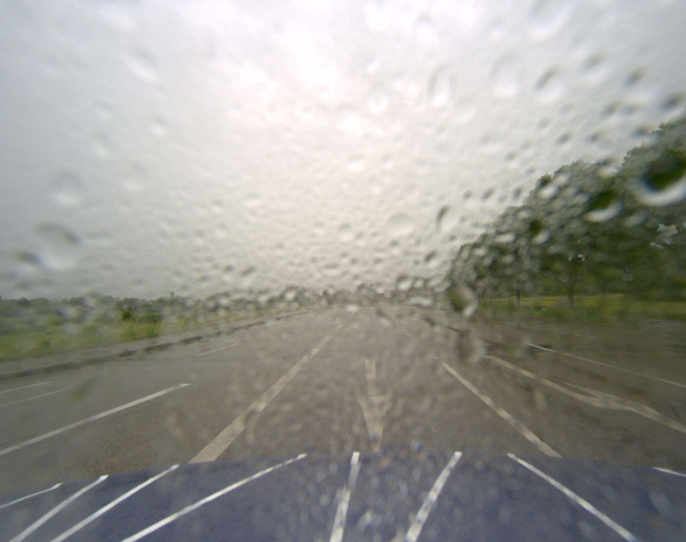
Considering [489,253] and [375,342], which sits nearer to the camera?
[375,342]

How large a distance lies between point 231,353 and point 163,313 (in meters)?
61.1

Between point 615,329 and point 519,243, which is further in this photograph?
point 519,243

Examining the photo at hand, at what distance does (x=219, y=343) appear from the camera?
1353 cm

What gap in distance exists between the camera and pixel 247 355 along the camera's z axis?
10.0m

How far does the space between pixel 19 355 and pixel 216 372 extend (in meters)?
7.26

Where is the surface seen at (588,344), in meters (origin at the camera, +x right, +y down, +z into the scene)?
(8.02, 2.40, 9.26)

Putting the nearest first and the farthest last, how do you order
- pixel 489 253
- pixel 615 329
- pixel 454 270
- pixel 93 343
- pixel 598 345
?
pixel 598 345 < pixel 93 343 < pixel 615 329 < pixel 489 253 < pixel 454 270

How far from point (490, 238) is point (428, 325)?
2219 cm

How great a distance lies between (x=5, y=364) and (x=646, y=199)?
27.4 meters

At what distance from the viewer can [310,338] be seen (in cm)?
1331

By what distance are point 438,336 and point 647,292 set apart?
60.0 meters

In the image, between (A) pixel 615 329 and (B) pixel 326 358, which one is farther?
(A) pixel 615 329

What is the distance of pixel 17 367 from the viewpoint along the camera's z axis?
30.9ft

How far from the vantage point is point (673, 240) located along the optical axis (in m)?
17.0

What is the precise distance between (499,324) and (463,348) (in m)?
9.09

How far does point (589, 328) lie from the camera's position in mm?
15527

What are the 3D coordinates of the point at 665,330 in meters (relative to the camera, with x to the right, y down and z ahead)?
(13.98, 2.58, 12.20)

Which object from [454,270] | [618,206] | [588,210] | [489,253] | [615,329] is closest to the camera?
[615,329]

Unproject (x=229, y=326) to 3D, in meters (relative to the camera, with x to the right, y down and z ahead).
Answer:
(-7.75, 3.87, 20.90)

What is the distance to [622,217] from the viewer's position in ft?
52.5

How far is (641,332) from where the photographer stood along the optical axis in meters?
12.4

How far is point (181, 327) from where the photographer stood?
749 inches
